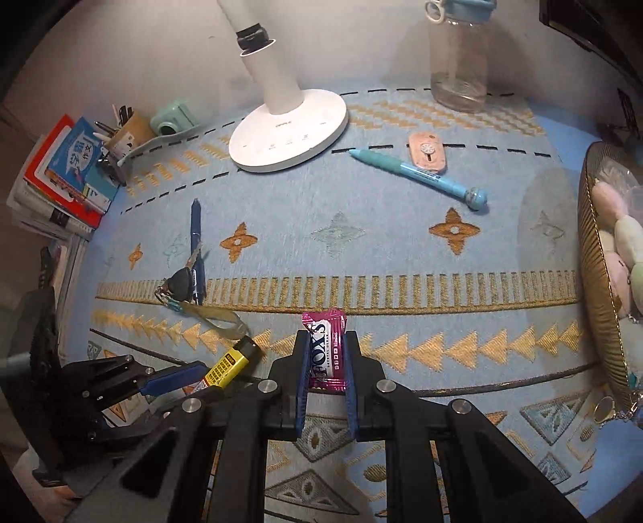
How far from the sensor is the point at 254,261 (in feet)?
0.723

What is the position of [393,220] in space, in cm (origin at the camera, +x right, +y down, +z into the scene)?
(5.6, -4.6, 19.9)

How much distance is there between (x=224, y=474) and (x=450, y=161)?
10.66 inches

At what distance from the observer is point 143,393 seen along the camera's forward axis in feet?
0.419

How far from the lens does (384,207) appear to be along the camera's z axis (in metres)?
0.205

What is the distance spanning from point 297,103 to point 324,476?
39.4 centimetres

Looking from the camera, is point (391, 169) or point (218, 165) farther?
point (218, 165)

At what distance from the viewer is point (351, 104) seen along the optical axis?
0.266 meters

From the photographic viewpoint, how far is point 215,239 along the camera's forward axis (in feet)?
0.799

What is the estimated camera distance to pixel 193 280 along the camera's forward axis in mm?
223

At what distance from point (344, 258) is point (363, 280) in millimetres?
24

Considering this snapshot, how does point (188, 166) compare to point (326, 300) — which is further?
point (188, 166)

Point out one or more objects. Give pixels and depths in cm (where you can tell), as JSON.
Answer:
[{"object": "pencil cup", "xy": [127, 130]}, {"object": "teal pen", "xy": [418, 177], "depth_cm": 19.8}, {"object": "mint box", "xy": [173, 118], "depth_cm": 29.9}, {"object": "clear bottle", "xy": [457, 56]}, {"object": "gold ribbed bowl", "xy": [595, 258]}]

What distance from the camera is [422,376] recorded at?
15.4cm

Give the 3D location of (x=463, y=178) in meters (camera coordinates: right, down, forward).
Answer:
(0.129, -0.091, 0.195)

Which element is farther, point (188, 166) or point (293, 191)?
point (188, 166)

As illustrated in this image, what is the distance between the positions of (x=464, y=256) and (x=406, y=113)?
191mm

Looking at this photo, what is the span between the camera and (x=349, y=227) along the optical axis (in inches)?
8.15
